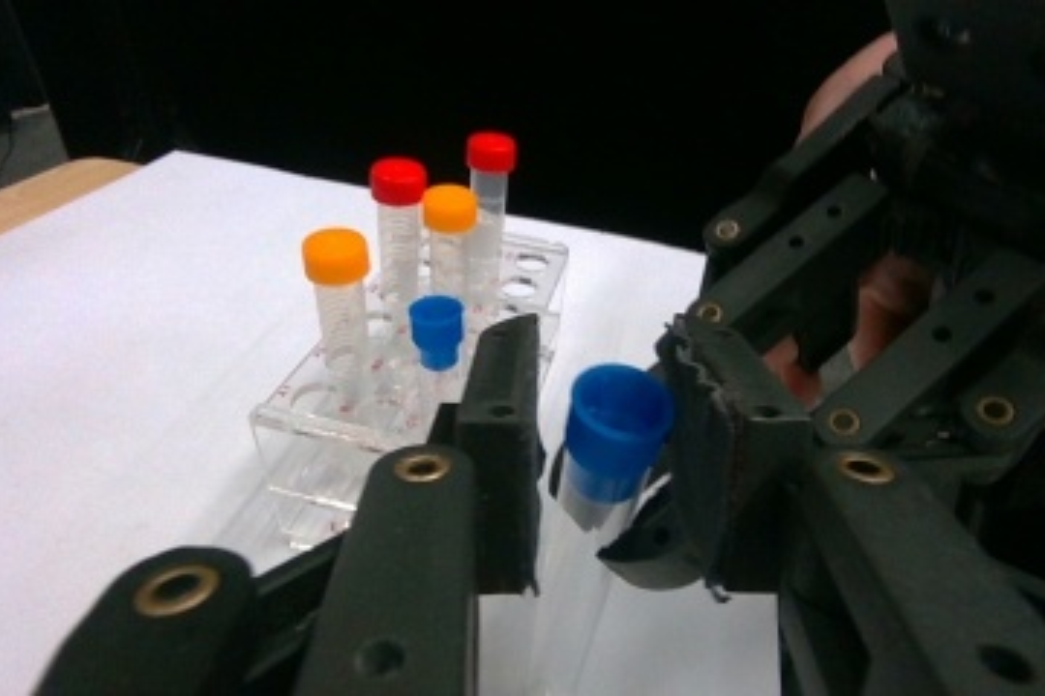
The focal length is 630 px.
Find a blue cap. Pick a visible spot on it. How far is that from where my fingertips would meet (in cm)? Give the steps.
Where the fingertips would meet: pixel (599, 391), depth ≈ 11.4 cm
Blue cap: pixel (616, 419), depth ≈ 10.6 cm
Ahead = object depth - fingertip depth = 10.6 - 11.4 = -0.8 cm
Right of the fingertips ≈ 0.2 cm
Down from the fingertips ≈ 0.4 cm
Total distance = √(ahead² + right² + down²) = √((-0.8)² + 0.2² + 0.4²) = 0.9 cm
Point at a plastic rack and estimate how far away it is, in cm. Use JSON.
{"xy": [410, 421], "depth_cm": 21.7}
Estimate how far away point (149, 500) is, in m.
0.264
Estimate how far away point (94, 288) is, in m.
0.375
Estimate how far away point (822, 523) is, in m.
0.063
